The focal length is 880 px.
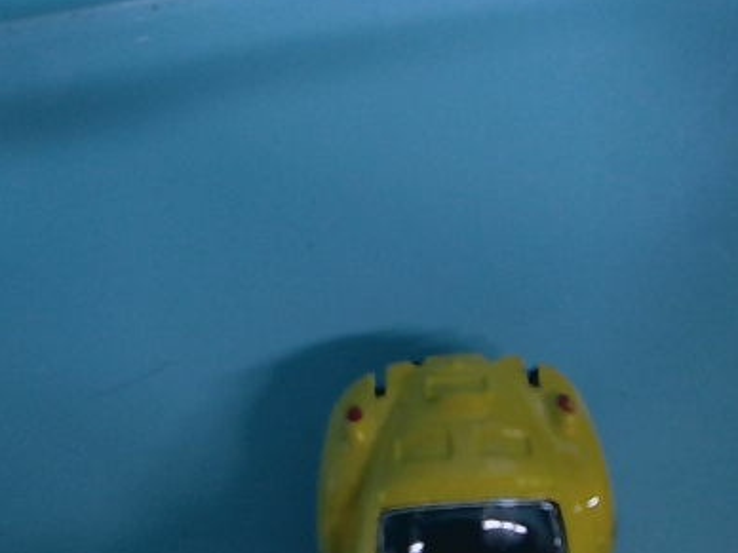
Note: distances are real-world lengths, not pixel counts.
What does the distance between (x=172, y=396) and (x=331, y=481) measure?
48 mm

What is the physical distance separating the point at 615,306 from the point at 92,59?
10.5 centimetres

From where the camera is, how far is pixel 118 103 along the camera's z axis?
159mm

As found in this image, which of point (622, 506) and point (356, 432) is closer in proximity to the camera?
point (356, 432)

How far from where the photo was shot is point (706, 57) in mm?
153

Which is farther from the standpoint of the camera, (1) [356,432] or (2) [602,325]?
(2) [602,325]

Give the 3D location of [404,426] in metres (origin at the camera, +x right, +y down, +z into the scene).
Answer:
(0.005, 0.022, 0.132)

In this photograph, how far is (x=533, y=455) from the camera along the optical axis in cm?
12.6

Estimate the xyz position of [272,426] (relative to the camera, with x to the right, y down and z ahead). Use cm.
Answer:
(-1.8, 2.9, 16.9)

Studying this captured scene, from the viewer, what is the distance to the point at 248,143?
15.9 centimetres

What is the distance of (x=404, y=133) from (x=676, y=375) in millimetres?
68

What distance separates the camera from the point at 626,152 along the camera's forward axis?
6.18 inches

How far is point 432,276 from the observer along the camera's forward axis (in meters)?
0.162

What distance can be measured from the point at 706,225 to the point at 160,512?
4.59 inches

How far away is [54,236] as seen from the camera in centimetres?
16.4

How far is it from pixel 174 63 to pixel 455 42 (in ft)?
0.166

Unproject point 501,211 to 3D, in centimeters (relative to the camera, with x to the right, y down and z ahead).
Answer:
(2.4, -1.2, 16.0)

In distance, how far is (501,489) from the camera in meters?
0.120

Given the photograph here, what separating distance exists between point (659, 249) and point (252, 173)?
0.249ft

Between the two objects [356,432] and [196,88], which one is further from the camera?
[196,88]

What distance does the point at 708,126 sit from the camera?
15.5cm
